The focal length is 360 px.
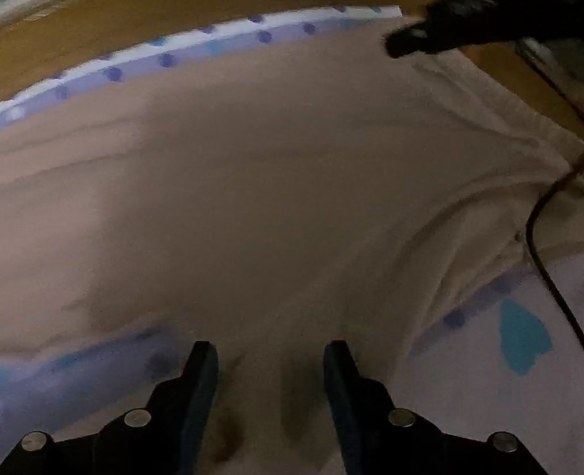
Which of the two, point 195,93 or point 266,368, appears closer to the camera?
point 266,368

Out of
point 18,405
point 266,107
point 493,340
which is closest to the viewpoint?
point 18,405

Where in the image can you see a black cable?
(556, 289)

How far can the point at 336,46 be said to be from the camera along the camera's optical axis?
10.10 inches

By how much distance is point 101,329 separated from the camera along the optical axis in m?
0.130

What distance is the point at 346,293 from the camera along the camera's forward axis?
6.02 inches

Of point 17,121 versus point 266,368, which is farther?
point 17,121

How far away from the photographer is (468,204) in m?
0.184

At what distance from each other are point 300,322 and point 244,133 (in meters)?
0.109

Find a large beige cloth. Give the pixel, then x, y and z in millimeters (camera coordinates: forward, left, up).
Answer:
[272, 194], at (173, 10, 21)

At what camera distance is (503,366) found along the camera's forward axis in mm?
143

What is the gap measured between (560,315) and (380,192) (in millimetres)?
130

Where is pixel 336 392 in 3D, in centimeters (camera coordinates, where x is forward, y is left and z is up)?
(10.1, -1.4, -4.7)

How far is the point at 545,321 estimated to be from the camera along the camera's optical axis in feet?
0.518

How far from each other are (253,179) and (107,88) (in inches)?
5.34

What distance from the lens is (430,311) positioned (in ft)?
0.505

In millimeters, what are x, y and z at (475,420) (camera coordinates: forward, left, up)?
(128, -83, -79)

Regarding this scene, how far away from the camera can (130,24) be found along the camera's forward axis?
0.709 ft

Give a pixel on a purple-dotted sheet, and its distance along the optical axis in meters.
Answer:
[168,58], 0.228 meters
